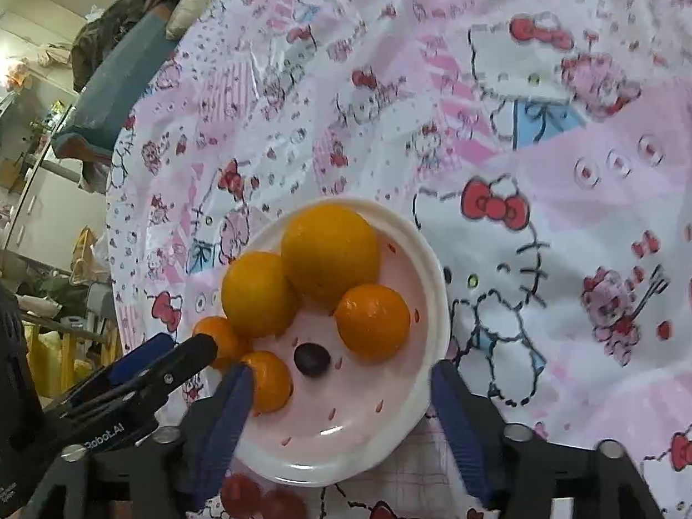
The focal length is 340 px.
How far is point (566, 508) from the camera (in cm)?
10.9
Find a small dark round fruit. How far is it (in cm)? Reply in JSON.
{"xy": [310, 357], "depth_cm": 22.7}
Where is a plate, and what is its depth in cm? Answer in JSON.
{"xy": [344, 420], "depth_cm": 20.6}
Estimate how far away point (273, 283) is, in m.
0.222
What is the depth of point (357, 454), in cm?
17.2
